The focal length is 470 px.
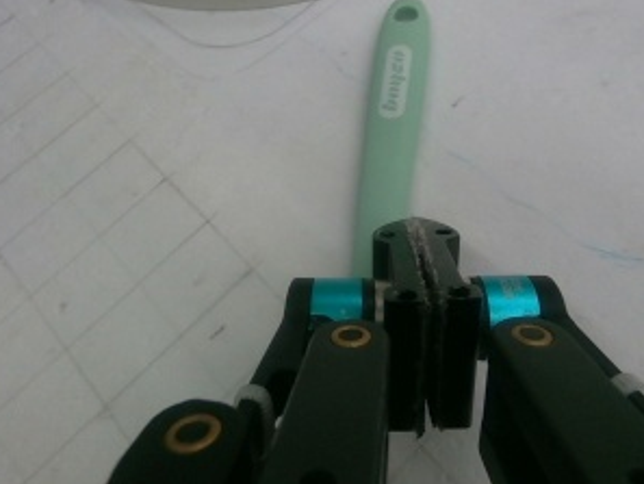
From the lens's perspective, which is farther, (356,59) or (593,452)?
(356,59)

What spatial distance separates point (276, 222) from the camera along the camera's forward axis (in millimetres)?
126

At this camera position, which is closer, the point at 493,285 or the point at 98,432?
the point at 493,285

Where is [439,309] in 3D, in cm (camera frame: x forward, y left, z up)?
(7.1, -1.8, -1.0)

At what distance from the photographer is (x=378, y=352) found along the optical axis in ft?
0.201

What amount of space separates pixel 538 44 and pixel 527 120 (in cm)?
2.6

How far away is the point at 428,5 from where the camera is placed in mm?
142

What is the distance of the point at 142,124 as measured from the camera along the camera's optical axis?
14.6cm

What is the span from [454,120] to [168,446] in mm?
106

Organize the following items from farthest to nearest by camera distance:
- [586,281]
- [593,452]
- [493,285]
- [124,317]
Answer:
1. [124,317]
2. [586,281]
3. [493,285]
4. [593,452]

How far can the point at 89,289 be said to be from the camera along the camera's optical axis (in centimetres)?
13.0

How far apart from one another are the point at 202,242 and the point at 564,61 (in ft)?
0.364

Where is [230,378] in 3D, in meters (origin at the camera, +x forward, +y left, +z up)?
(0.113, 0.021, -0.032)

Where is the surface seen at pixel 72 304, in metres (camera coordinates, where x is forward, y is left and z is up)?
(0.129, 0.065, -0.016)

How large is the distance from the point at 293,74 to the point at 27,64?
93mm

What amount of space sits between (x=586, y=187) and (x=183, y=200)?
0.106 metres

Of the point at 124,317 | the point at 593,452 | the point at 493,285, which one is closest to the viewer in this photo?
the point at 593,452

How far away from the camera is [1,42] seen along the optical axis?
0.172m

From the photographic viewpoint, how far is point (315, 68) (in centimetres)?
14.1

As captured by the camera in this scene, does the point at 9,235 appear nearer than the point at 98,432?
No

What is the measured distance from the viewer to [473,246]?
112mm

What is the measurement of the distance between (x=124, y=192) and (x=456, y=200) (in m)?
0.092

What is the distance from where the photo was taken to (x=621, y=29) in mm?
125
